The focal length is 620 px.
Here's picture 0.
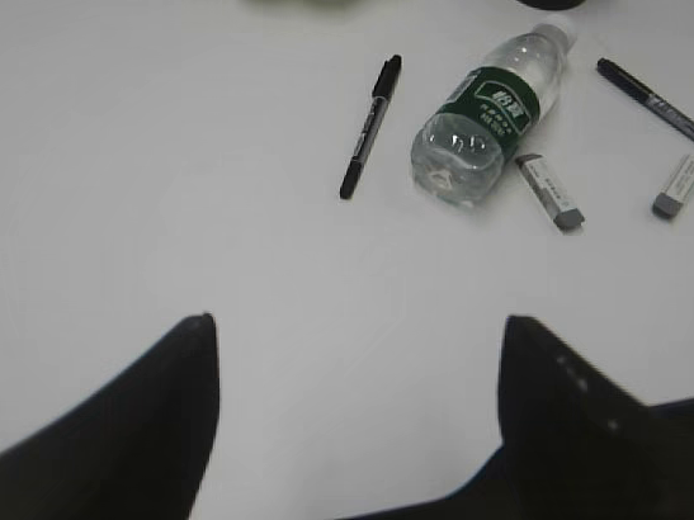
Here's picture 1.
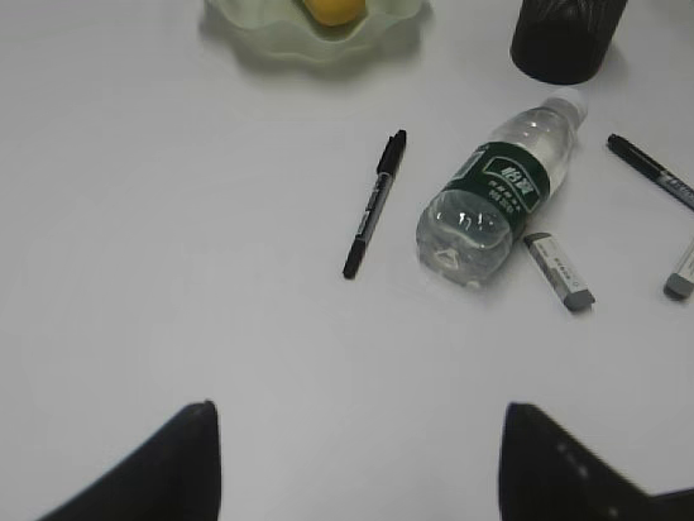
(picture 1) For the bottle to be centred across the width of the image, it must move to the left.
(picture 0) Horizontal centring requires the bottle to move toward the left.
